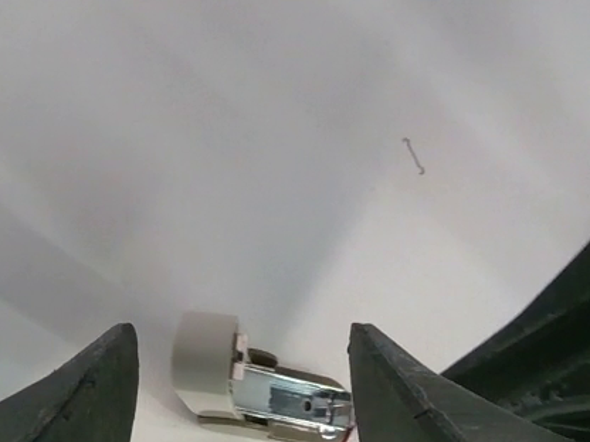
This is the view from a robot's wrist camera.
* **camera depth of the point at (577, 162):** 39.0 centimeters
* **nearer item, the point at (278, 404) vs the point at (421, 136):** The point at (278, 404)
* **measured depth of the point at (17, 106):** 21.9 centimeters
